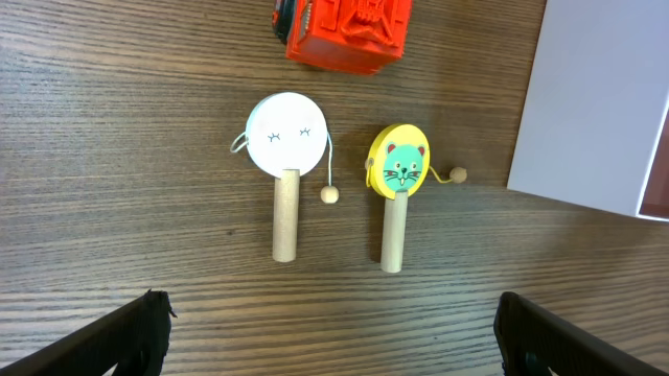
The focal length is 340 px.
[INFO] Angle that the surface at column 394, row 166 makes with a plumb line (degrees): 74°
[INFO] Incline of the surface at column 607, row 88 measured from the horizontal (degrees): 87°
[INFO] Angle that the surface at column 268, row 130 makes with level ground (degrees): 7°
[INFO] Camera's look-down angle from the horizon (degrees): 70°
